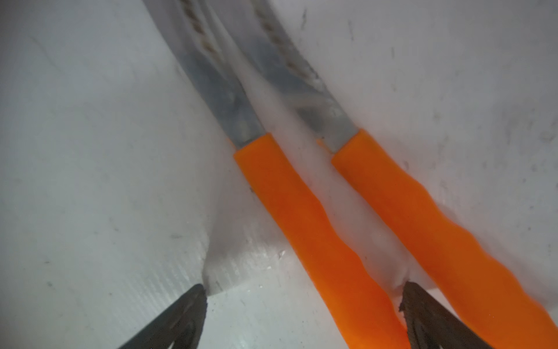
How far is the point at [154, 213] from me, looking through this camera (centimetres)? Around 8 cm.
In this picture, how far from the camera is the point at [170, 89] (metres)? The depth is 0.07 m.
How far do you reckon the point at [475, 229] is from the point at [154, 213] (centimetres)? My estimate is 14 cm.
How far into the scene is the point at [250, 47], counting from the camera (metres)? Around 0.06 m.
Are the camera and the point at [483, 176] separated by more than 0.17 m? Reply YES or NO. NO
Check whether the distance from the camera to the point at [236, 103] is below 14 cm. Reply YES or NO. YES
